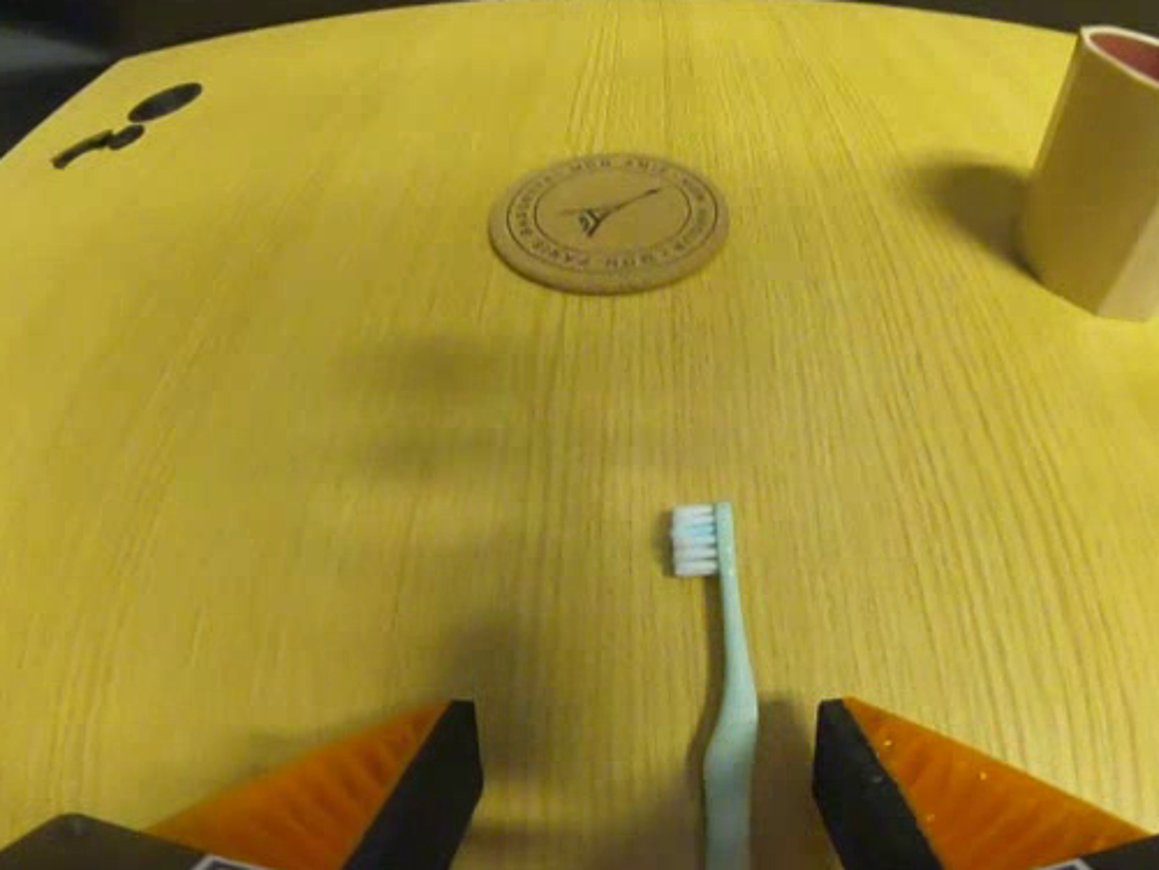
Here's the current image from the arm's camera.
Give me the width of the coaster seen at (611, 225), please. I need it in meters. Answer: 0.092 m
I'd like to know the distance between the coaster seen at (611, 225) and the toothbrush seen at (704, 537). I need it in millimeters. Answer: 150 mm
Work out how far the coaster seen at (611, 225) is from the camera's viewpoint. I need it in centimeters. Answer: 28.0 cm
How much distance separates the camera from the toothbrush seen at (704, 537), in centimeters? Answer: 19.1 cm
